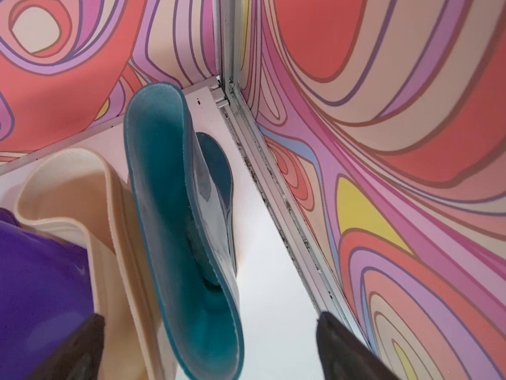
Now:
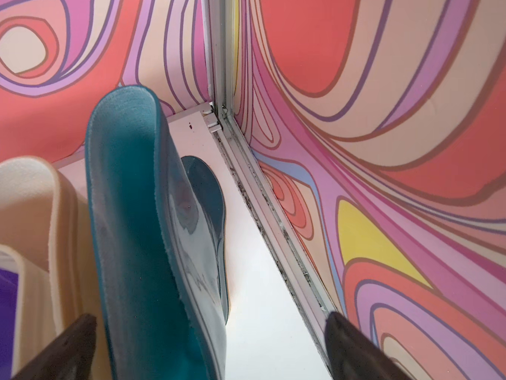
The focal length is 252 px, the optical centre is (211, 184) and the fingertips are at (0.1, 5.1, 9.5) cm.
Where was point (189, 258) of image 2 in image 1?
[209, 231]
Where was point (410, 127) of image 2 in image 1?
[404, 118]
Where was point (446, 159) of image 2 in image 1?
[432, 148]
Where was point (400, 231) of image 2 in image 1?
[391, 207]
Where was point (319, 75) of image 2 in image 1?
[326, 62]
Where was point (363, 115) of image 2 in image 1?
[364, 103]
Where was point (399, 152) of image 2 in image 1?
[393, 140]
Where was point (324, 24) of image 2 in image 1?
[334, 16]
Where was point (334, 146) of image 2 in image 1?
[337, 128]
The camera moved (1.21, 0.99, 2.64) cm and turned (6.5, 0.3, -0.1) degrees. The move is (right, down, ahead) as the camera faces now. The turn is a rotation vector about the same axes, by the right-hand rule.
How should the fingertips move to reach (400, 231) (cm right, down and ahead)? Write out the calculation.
In image 1: (391, 207)
Lens distortion: small
With the camera's turn undone = (391, 207) rotated by (-6.5, -0.3, 0.1) degrees = (392, 236)
Disparity in x = 392 - 400 = -8 px, too small to triangulate
Estimated depth ~ 18.8 cm
Right of the camera ~ 14.2 cm
Down from the camera ~ 3.3 cm
From the fingertips = (right, down, depth) - fingertips = (14.2, 3.3, 18.8) - (0.1, 5.1, 9.5) = (14.1, -1.8, 9.3) cm
Between the fingers? no
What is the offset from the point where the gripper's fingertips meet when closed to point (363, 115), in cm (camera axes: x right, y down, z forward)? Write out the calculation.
In image 1: (364, 103)
Lens distortion: small, but non-square pixels can throw off triangulation
Estimated depth ~ 18.3 cm
Right of the camera ~ 11.1 cm
Down from the camera ~ -4.7 cm
From the fingertips = (right, down, depth) - fingertips = (11.1, -4.7, 18.3) - (0.1, 5.1, 9.5) = (11.0, -9.8, 8.8) cm
Between the fingers? no
